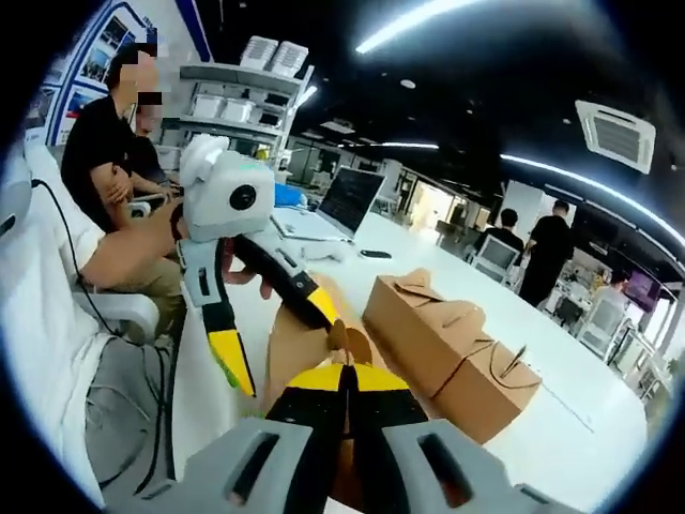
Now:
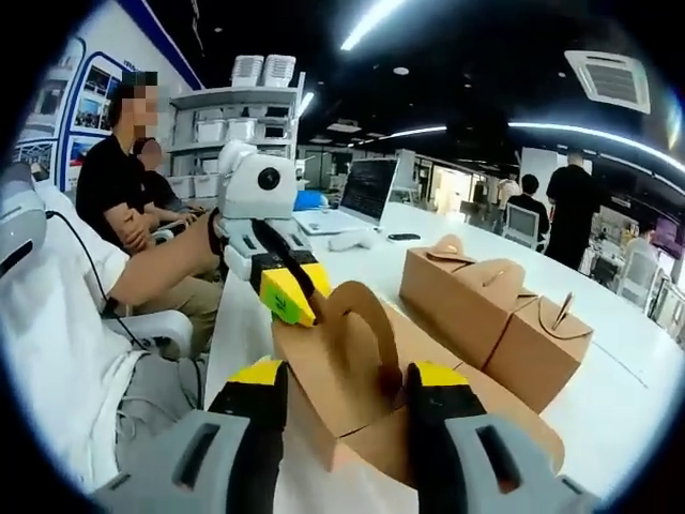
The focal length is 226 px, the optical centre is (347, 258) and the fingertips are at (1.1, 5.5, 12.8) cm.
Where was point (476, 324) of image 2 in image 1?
[431, 361]
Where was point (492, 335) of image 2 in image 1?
[444, 373]
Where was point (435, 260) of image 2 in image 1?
[401, 292]
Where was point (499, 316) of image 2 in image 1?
[453, 358]
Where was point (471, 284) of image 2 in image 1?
[432, 323]
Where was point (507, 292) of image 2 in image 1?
[465, 336]
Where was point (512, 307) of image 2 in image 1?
[466, 351]
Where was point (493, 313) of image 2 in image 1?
[448, 354]
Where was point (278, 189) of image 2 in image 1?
[253, 207]
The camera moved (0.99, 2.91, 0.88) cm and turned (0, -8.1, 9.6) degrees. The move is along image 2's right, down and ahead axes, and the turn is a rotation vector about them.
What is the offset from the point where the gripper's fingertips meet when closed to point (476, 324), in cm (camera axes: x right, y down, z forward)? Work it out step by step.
In image 1: (431, 361)
Lens distortion: too large to triangulate
Depth by eye ~ 21.4 cm
Right of the camera ~ 14.4 cm
Down from the camera ~ 7.4 cm
From the fingertips = (right, down, depth) - fingertips = (14.4, 7.4, 21.4) - (1.1, 5.5, 12.8) = (13.3, 1.9, 8.6) cm
Between the fingers? no
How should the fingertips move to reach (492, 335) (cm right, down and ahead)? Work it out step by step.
In image 1: (444, 373)
Lens distortion: too large to triangulate
Depth by eye ~ 19.2 cm
Right of the camera ~ 15.3 cm
Down from the camera ~ 8.1 cm
From the fingertips = (right, down, depth) - fingertips = (15.3, 8.1, 19.2) - (1.1, 5.5, 12.8) = (14.2, 2.6, 6.4) cm
Between the fingers? no
